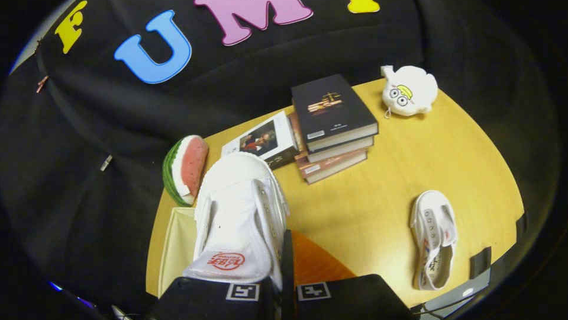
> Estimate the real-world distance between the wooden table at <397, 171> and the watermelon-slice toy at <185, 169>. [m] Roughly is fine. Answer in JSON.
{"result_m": 0.61}
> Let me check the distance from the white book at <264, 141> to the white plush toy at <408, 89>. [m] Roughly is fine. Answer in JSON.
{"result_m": 0.45}
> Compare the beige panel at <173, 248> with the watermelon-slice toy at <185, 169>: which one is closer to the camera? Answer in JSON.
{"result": "beige panel"}
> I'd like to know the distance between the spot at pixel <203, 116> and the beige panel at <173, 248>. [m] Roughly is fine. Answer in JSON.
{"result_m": 0.67}
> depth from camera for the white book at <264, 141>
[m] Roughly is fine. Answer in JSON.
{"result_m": 0.54}
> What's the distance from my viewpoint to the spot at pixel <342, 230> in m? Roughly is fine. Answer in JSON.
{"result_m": 0.37}
